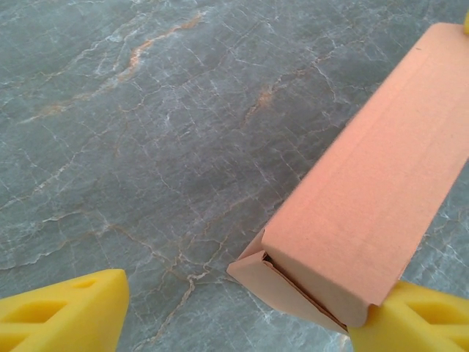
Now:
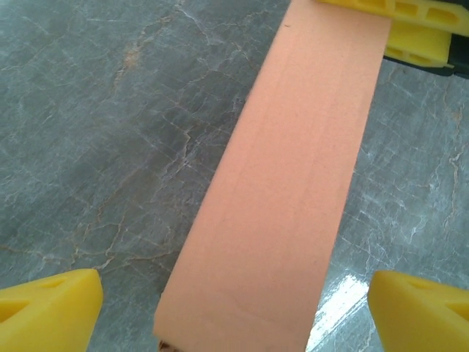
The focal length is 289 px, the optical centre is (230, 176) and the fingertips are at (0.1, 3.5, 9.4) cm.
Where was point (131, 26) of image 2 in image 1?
[270, 72]
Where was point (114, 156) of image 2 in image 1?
[231, 180]
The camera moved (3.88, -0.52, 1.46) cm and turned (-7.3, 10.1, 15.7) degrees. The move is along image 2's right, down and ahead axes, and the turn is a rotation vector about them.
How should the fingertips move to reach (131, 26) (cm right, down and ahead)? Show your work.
Same point in image 1: (270, 72)
Lens distortion: small
With the camera's turn undone = (270, 72) rotated by (7.3, -10.1, -15.7) degrees = (184, 28)
Shift in x = 184 - 131 = 53 px
Pixels from centre = 184 - 230 = -46 px
Depth = (focal length * move right - pixels from centre * move ahead) / shift = (289 * 3.88 - (-46) * 1.46) / 53 = (1121.32 - (-67.16)) / 53 = 1188.48 / 53 = 22.4 cm
Right of the camera ≈ -7.8 cm
Down from the camera ≈ -11.7 cm
From the fingertips = (right, down, depth) - fingertips = (-7.8, -11.7, 22.4) - (0.1, 3.5, 9.4) = (-7.9, -15.2, 13.0) cm
Between the fingers? no
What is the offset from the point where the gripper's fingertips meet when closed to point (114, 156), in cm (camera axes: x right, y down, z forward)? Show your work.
Same point in image 1: (231, 180)
Lens distortion: small
With the camera's turn undone = (231, 180) rotated by (7.3, -10.1, -15.7) degrees = (176, 150)
Shift in x = 176 - 114 = 62 px
Pixels from centre = 176 - 230 = -54 px
Depth = (focal length * move right - pixels from centre * move ahead) / shift = (289 * 3.88 - (-54) * 1.46) / 62 = (1121.32 - (-78.84)) / 62 = 1200.16 / 62 = 19.4 cm
Right of the camera = (x - centre x) * depth / focal length = (114 - 230) * 19.4 / 289 = -7.8 cm
Down from the camera = (y - centre y) * depth / focal length = (156 - 176) * 19.4 / 289 = -1.3 cm
From the fingertips = (right, down, depth) - fingertips = (-7.8, -1.3, 19.4) - (0.1, 3.5, 9.4) = (-7.9, -4.8, 10.0) cm
Between the fingers? no
